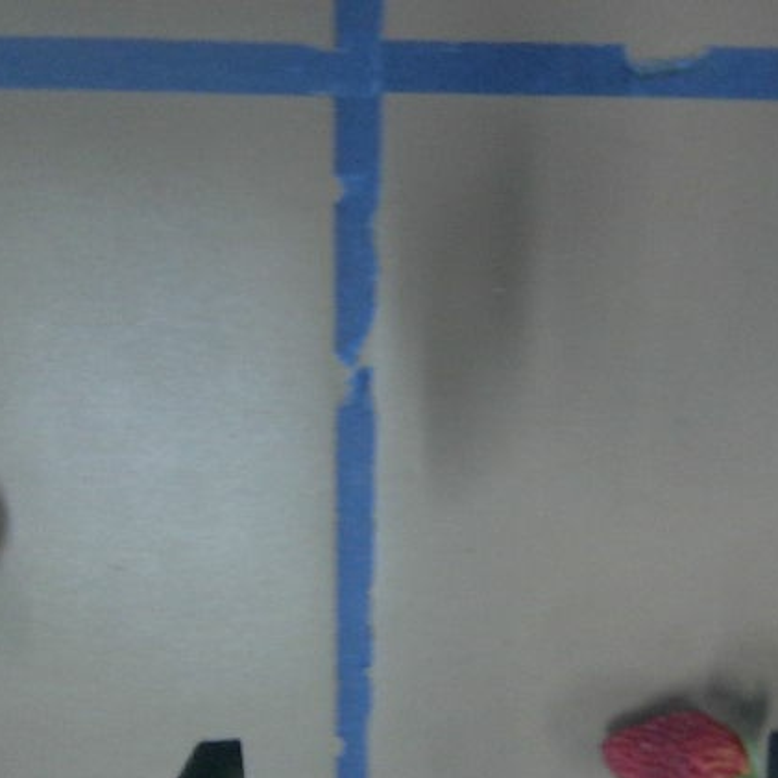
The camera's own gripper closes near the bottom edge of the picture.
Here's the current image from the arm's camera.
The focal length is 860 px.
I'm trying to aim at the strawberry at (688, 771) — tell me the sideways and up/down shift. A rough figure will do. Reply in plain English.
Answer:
The in-plane displacement between the gripper axis and the strawberry at (688, 771) amounts to 51 millimetres to the right and 29 millimetres down.
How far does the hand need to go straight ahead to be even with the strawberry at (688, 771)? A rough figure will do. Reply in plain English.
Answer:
The forward distance from the fingertips along the gripper's pointing direction to the strawberry at (688, 771) is 53 millimetres.
